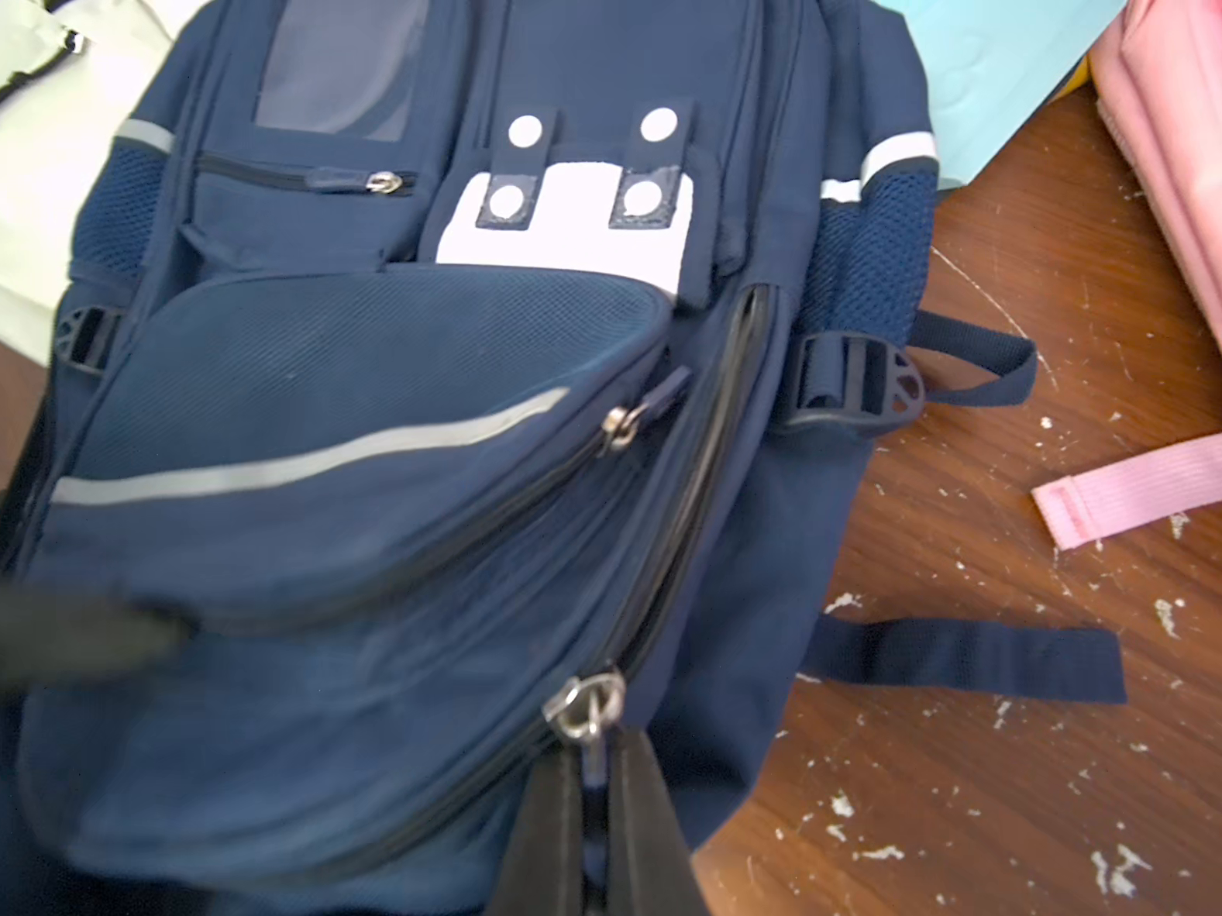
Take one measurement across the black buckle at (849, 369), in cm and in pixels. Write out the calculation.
True size ≈ 2.7 cm
Edges: (846, 427), (851, 332)
Size in pixels = √((851 - 846)² + (427 - 332)²) = 95 px
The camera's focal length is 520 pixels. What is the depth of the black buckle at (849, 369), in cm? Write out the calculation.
Distance from the camera = focal length · true size / size in pixels = 520 · 2.7 / 95 = 14.8 cm
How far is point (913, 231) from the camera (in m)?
0.163
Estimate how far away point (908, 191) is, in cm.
16.7
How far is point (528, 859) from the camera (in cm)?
6.8
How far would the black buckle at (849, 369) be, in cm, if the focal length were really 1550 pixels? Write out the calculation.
Distance from the camera = focal length · true size / size in pixels = 1550 · 2.7 / 95 = 44.1 cm
